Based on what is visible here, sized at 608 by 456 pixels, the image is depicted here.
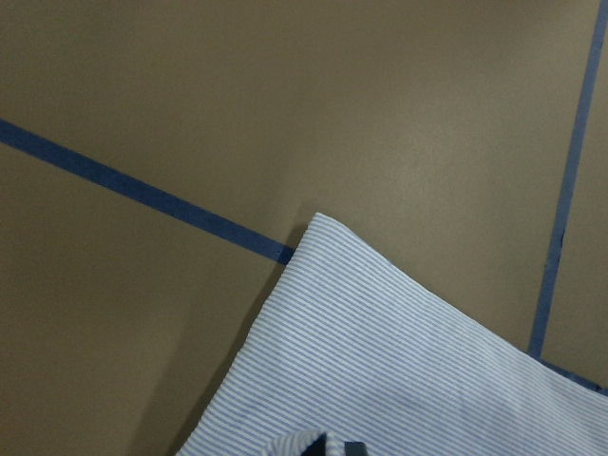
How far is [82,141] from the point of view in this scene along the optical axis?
213mm

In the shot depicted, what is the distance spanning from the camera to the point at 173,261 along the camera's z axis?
0.705 feet

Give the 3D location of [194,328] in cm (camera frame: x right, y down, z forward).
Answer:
(-5.3, 4.7, 21.2)

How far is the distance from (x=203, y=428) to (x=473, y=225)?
0.19 m

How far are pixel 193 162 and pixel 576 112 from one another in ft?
0.86

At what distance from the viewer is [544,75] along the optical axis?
30.2 cm

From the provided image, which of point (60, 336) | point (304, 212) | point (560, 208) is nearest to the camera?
point (60, 336)

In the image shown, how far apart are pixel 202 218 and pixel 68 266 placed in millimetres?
64

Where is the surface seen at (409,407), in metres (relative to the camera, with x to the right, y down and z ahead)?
(0.054, 0.090, 0.225)

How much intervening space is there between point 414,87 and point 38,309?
9.26 inches

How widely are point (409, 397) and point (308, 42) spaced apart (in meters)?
0.20

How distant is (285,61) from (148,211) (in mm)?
114

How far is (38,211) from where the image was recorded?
0.20 meters

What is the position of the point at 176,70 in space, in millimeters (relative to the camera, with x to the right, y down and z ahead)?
(-67, -84, 232)

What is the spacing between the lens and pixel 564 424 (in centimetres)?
25.5

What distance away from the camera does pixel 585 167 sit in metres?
0.30

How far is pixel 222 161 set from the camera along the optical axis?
0.755 feet

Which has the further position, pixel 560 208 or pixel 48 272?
pixel 560 208

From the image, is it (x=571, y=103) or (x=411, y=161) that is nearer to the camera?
(x=411, y=161)

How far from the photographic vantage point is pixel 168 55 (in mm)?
232

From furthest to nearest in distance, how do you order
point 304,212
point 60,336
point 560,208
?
point 560,208 > point 304,212 > point 60,336

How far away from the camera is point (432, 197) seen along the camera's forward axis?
261mm

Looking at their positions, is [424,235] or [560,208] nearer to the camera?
[424,235]
